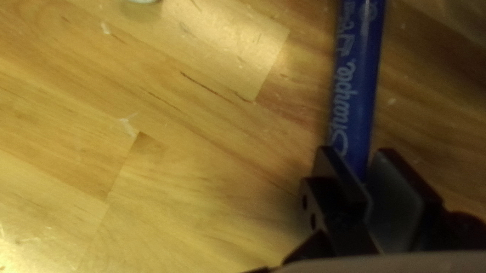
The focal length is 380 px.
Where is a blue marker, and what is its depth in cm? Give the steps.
Position in the image: (357, 96)
Edges: (334, 83), (376, 87)
Apparent size = √((376 − 334)² + (87 − 83)²) = 42 px
Physical size ≈ 1.7 cm
Distance = focal length × physical size ÷ apparent size = 380 × 1.7 ÷ 42 = 15.4 cm
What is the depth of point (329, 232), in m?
0.108
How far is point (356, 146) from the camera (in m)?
0.151
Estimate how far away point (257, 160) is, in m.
0.168
